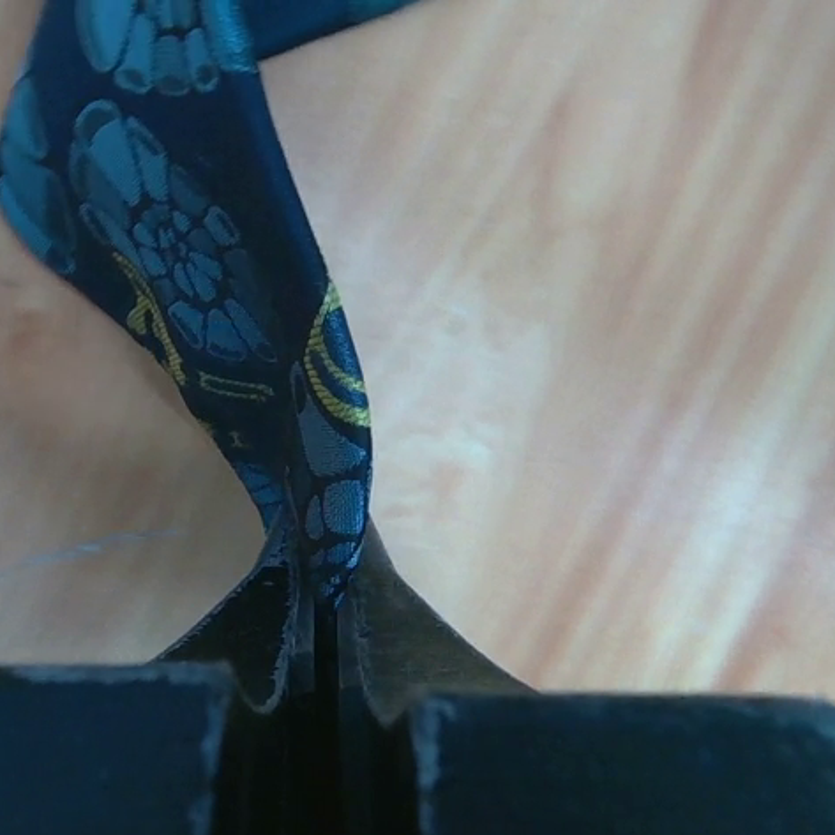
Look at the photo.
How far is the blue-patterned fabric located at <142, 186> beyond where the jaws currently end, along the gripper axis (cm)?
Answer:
It's 2.7 centimetres.
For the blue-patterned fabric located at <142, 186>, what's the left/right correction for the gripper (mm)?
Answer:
Should be 30 millimetres to the left.
